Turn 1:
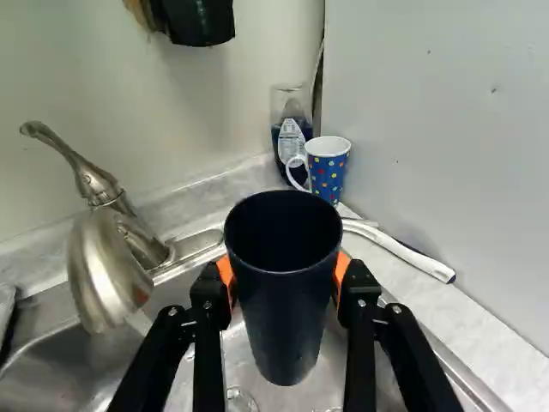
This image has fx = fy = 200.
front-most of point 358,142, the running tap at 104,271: the running tap at 104,271
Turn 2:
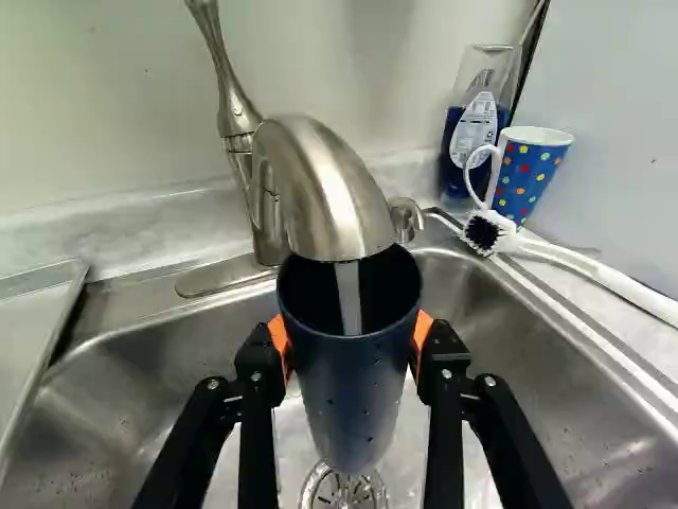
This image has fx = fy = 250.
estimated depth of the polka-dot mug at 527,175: 13.8in
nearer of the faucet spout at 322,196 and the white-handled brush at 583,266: the faucet spout
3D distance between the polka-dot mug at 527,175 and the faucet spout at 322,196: 14.2in
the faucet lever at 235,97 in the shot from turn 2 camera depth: 9.4in
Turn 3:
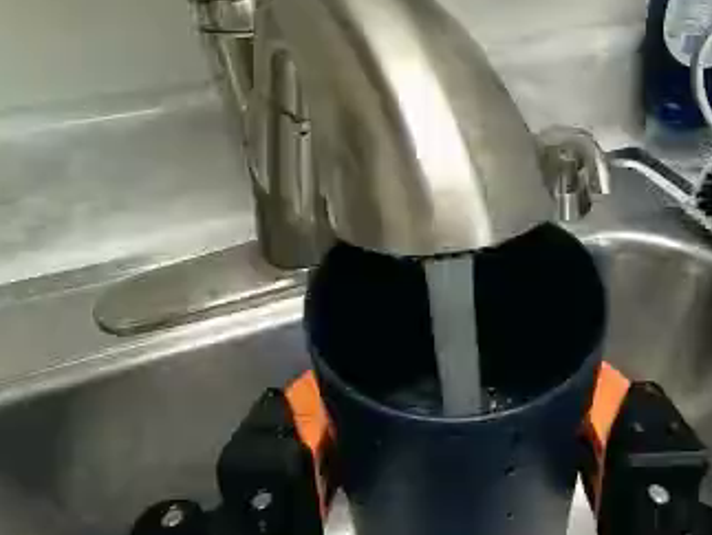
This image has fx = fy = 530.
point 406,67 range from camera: 4.6in
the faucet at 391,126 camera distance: 4.5in
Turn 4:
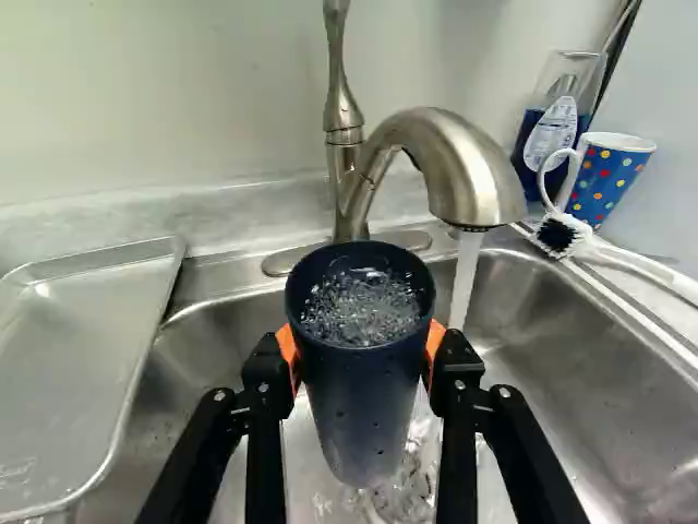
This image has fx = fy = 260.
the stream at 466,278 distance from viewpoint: 7.0in
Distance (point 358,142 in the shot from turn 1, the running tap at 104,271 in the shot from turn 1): 16.1in
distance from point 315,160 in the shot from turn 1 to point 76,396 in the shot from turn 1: 24.2in
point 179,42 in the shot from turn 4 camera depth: 11.3in
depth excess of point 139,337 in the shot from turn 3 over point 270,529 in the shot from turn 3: 9.0in
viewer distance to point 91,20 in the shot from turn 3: 14.5in
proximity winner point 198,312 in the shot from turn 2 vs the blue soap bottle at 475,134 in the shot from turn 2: point 198,312 in the shot from turn 2
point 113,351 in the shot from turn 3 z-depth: 13.6in
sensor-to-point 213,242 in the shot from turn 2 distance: 15.5in
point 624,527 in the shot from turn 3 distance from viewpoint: 4.5in
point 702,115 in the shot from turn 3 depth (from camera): 15.6in
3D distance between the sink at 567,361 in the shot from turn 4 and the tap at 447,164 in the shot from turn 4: 15.1in
